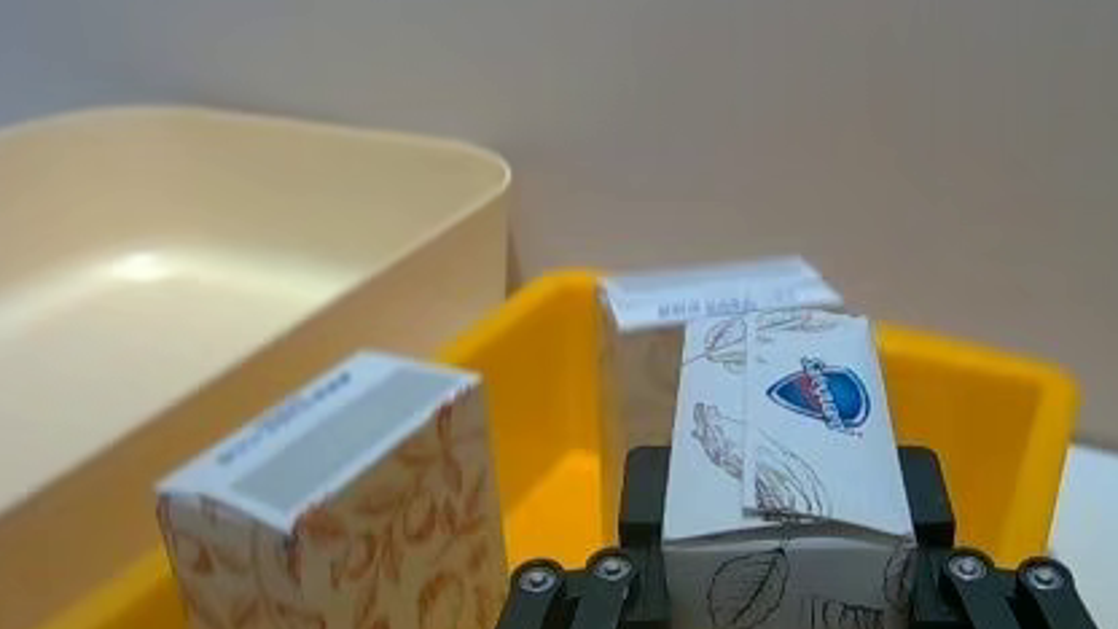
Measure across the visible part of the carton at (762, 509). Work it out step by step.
Real size ≈ 3.5 cm
Opposite edges: (665, 513), (907, 504)
Apparent size = sqrt((907 - 665)^2 + (513 - 504)^2) = 242 px
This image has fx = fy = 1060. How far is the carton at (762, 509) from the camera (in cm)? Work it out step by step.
Distance from the camera = focal length * real size / apparent size = 1060 * 3.5 / 242 = 15.3 cm
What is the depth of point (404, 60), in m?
0.463
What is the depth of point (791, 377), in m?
0.174
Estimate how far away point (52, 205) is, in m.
0.488
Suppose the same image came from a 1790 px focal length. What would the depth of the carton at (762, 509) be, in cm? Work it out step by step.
Distance from the camera = focal length * real size / apparent size = 1790 * 3.5 / 242 = 25.9 cm
